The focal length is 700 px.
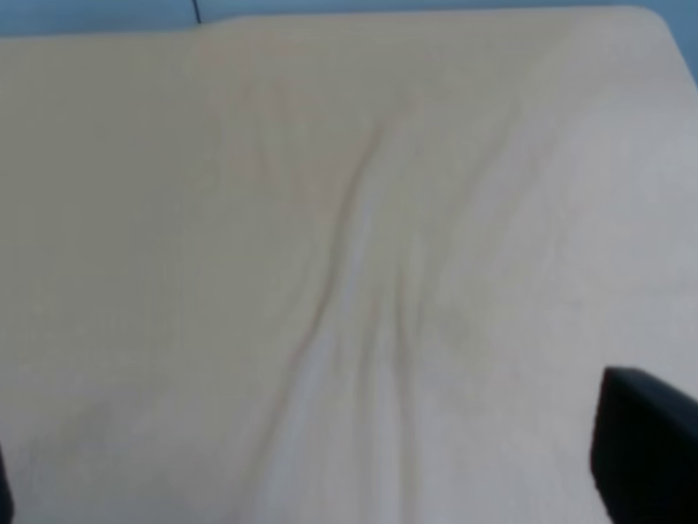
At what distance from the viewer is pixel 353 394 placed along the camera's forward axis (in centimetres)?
38.2

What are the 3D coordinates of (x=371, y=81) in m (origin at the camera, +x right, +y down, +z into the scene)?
(0.017, -0.139, 0.546)

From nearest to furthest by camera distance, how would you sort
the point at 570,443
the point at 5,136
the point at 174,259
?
the point at 570,443 → the point at 174,259 → the point at 5,136

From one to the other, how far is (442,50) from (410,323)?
0.26 metres

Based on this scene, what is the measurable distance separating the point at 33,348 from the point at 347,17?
36.0cm

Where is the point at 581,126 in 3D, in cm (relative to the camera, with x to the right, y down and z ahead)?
(16.6, -9.7, 50.7)

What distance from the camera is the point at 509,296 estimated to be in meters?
0.42

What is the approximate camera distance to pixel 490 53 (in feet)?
1.84

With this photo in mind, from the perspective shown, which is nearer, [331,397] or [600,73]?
[331,397]

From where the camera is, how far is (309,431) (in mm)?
370

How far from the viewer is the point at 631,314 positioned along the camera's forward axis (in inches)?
16.14

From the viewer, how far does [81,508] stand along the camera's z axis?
0.35 m

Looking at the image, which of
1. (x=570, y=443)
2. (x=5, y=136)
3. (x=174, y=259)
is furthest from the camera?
(x=5, y=136)

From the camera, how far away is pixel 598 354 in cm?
39.4

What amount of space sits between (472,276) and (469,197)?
0.07m

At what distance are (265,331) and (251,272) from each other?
0.146ft

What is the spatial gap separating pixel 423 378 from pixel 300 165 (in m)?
0.18

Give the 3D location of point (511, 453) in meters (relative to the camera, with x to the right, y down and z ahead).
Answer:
(0.083, 0.098, 0.360)

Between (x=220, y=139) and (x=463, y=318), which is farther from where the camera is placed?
(x=220, y=139)

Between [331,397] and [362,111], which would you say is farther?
[362,111]

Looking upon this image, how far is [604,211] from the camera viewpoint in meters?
0.46

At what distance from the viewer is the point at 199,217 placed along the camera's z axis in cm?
46.5

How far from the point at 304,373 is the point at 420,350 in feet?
0.22
